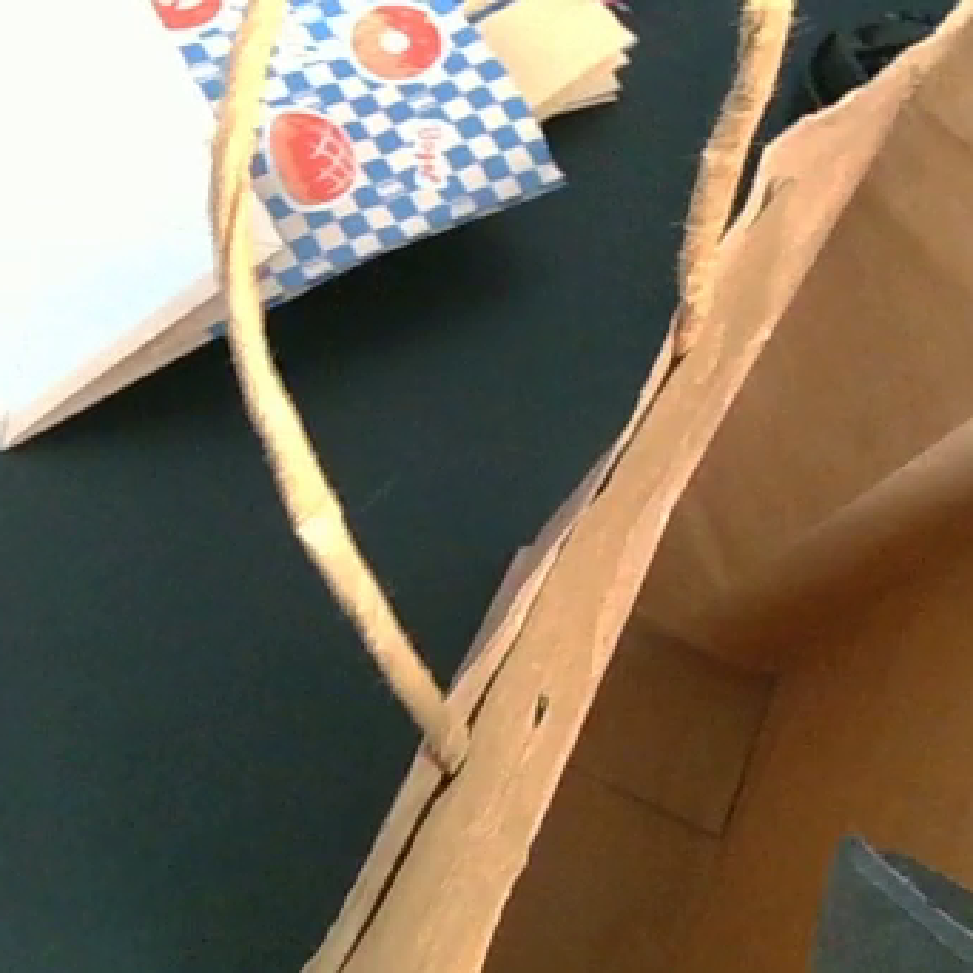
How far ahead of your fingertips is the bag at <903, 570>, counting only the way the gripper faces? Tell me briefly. Roughly 24.6 centimeters.
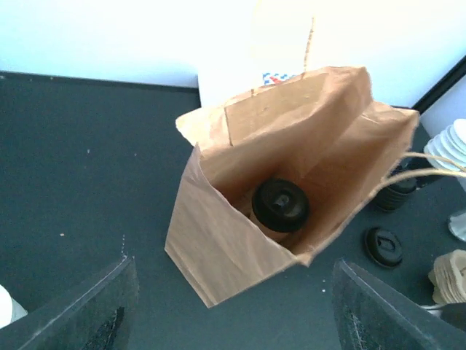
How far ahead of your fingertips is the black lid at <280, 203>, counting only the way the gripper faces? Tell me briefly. Roughly 28.3 centimeters.
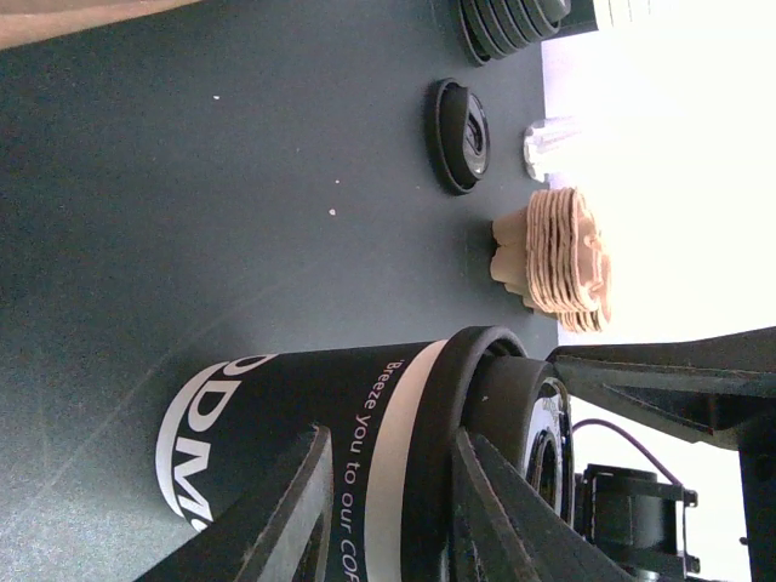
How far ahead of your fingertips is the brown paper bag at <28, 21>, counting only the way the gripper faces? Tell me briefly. Roughly 7.6 centimeters.
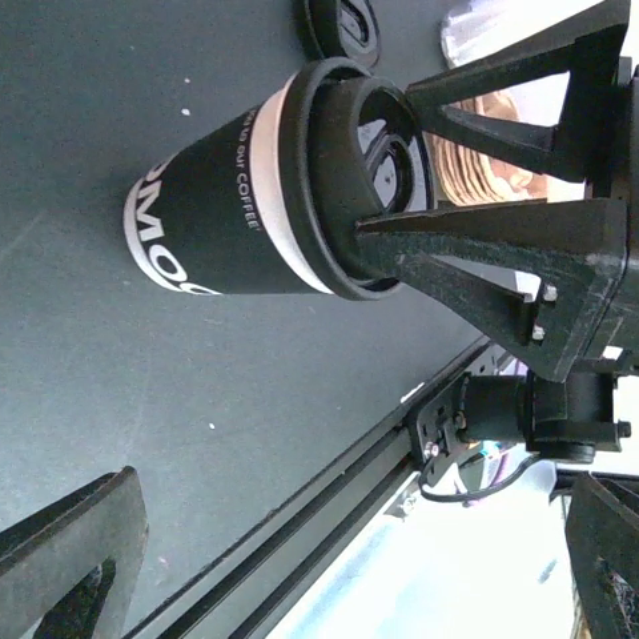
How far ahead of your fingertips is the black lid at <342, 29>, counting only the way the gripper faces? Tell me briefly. Roughly 33.5 centimeters.
